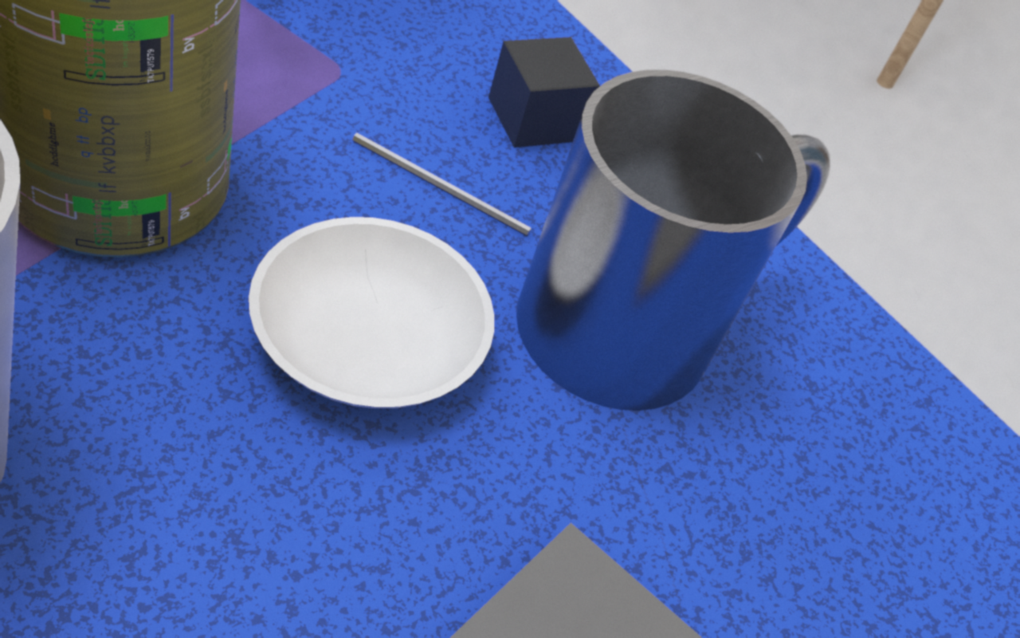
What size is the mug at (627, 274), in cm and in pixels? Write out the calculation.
Real size: about 10.9 cm
Endpoints: (561, 386), (738, 90)
Size in the image = sqrt((738 - 561)^2 + (386 - 90)^2) = 345 px
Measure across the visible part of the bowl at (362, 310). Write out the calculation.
Real size: about 7.6 cm
Endpoints: (253, 280), (490, 345)
Size in the image = sqrt((490 - 253)^2 + (345 - 280)^2) = 246 px
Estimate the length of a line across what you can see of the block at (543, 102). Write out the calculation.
Real size: about 4.0 cm
Endpoints: (540, 38), (546, 143)
Size in the image = sqrt((546 - 540)^2 + (143 - 38)^2) = 105 px
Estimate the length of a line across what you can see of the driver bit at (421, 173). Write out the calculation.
Real size: about 7.5 cm
Endpoints: (353, 136), (529, 232)
Size in the image = sqrt((529 - 353)^2 + (232 - 136)^2) = 200 px
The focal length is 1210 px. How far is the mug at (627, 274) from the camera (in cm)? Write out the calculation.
Distance from the camera = focal length * real size / size in the image = 1210 * 10.9 / 345 = 38.2 cm
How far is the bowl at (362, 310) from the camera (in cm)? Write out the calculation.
Distance from the camera = focal length * real size / size in the image = 1210 * 7.6 / 246 = 37.4 cm
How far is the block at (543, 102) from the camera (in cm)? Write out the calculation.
Distance from the camera = focal length * real size / size in the image = 1210 * 4.0 / 105 = 46.1 cm
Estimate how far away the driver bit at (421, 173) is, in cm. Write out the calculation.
Distance from the camera = focal length * real size / size in the image = 1210 * 7.5 / 200 = 45.4 cm
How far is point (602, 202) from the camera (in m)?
0.344
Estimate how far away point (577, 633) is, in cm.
33.4
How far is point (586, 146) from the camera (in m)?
0.346
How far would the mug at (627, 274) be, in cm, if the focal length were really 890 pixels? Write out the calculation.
Distance from the camera = focal length * real size / size in the image = 890 * 10.9 / 345 = 28.1 cm
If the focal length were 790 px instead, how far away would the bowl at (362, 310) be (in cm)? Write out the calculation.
Distance from the camera = focal length * real size / size in the image = 790 * 7.6 / 246 = 24.4 cm
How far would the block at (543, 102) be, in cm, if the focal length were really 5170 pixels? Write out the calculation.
Distance from the camera = focal length * real size / size in the image = 5170 * 4.0 / 105 = 197.0 cm
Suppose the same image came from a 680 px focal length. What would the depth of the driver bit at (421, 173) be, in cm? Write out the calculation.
Distance from the camera = focal length * real size / size in the image = 680 * 7.5 / 200 = 25.5 cm
